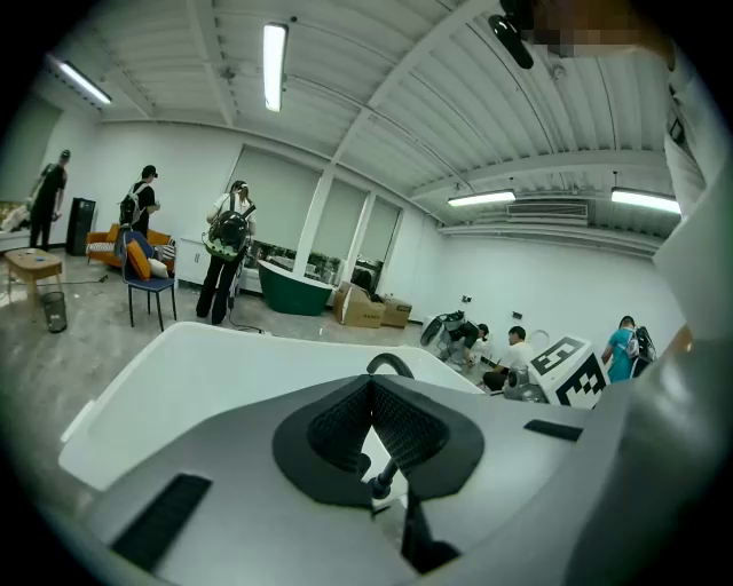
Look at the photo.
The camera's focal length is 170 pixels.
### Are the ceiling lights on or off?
The ceiling lights are on.

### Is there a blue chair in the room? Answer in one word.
Yes

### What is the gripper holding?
The gripper doesn't appear to be holding anything.

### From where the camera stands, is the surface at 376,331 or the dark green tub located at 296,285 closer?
the dark green tub located at 296,285

